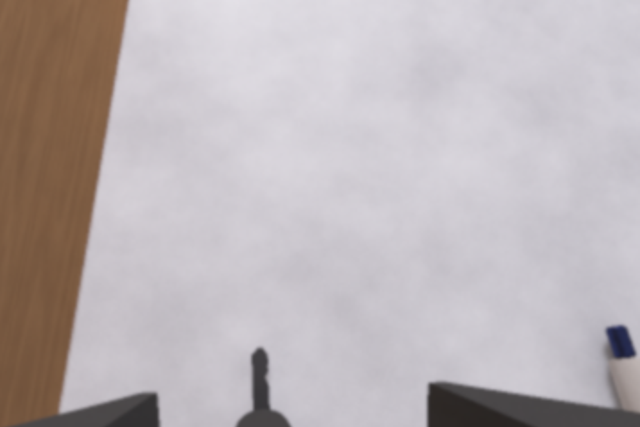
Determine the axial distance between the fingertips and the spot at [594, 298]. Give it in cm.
Approximately 10.5 centimeters

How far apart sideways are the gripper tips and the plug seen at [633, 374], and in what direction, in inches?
5.7 inches right

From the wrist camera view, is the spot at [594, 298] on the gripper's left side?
No

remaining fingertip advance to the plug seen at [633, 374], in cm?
Approximately 7.9 centimeters

